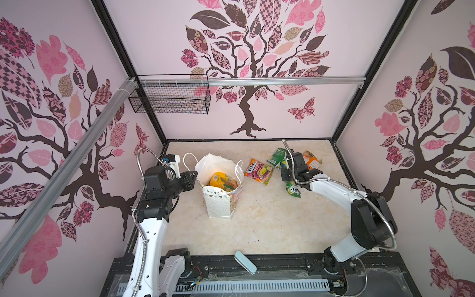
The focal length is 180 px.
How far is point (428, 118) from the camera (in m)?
0.652
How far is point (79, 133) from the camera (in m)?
0.618
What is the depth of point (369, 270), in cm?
74.9
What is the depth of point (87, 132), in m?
0.641
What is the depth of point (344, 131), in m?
1.193
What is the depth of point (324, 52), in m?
0.857
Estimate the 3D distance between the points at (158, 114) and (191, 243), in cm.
77.6
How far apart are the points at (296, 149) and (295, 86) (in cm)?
40.1
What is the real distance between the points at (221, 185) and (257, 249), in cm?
33.3
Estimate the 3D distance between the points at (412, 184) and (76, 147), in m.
1.245
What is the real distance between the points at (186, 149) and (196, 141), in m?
0.097
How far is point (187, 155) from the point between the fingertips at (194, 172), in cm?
8.9
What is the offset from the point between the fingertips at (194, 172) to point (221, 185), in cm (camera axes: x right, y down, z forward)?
9.6, 6.9, 12.0
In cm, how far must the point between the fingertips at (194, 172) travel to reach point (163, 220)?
27.5
